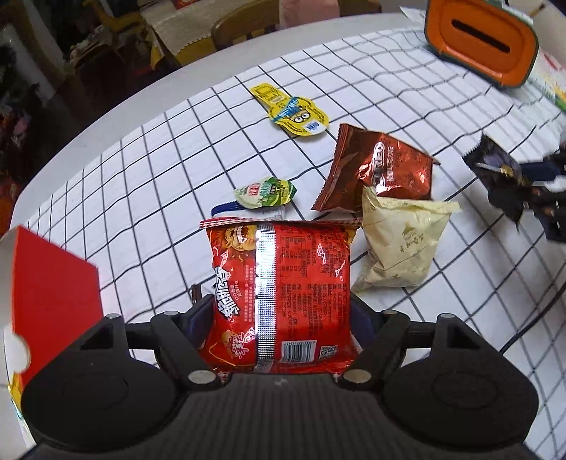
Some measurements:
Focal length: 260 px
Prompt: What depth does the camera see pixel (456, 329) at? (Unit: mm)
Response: 76 mm, roughly.

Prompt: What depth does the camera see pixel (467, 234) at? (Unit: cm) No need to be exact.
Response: Depth: 19 cm.

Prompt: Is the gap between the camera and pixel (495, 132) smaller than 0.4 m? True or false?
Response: true

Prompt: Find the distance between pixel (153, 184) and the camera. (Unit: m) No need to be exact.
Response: 0.26 m from the camera.

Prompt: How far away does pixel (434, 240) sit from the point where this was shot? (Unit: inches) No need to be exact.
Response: 6 in from the camera.

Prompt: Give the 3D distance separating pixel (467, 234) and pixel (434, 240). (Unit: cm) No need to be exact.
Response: ~7 cm

